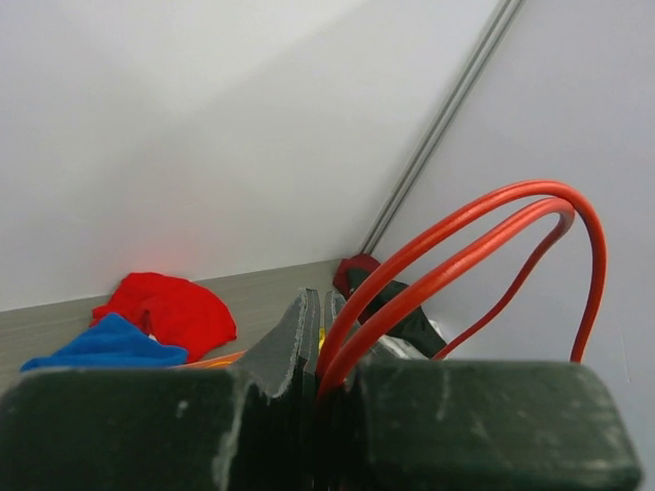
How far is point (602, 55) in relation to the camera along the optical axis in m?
0.657

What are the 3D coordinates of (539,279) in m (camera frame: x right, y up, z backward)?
(0.406, -0.066, -0.778)

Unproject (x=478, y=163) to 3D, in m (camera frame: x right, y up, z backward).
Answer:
(0.316, 0.173, -0.856)

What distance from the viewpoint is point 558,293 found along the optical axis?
2.472 ft

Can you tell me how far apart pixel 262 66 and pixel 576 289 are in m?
0.658

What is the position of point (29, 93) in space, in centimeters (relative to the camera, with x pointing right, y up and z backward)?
(-36.0, 18.4, -49.3)

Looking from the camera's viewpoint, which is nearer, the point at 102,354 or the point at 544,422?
the point at 544,422

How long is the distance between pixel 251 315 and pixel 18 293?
41.4cm

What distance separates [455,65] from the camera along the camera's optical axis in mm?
828

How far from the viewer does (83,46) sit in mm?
488

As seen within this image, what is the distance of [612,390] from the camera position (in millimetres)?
696

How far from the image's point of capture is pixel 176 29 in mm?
527

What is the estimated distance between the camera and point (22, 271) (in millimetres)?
658

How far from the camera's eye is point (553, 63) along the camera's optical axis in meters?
0.717

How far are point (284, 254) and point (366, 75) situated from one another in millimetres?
454

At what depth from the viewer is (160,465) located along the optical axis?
0.097 ft

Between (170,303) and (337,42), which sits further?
(170,303)

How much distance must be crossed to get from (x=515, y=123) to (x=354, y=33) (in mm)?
359

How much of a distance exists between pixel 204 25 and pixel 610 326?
0.790 metres

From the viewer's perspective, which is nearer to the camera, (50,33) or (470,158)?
(50,33)

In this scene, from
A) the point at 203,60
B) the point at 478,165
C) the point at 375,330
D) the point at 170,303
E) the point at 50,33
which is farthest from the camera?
the point at 478,165

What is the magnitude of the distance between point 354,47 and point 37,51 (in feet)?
1.458

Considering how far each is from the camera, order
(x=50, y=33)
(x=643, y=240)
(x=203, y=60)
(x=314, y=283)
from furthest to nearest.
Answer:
1. (x=314, y=283)
2. (x=643, y=240)
3. (x=203, y=60)
4. (x=50, y=33)
